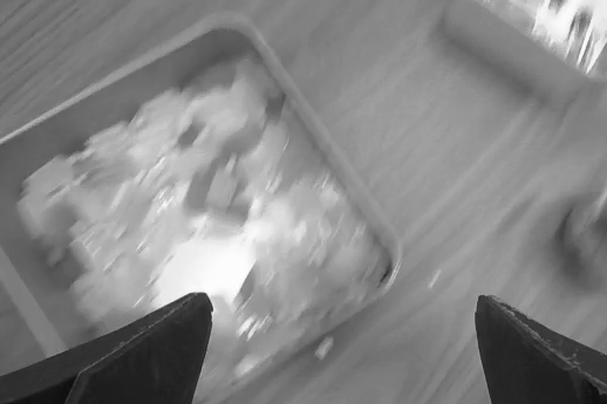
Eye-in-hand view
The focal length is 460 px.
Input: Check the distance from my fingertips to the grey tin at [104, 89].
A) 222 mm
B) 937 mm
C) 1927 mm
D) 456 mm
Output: A) 222 mm
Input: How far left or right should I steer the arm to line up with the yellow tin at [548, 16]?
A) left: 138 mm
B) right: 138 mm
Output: B) right: 138 mm
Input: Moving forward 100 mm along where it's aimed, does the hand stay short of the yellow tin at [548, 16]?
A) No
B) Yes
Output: B) Yes
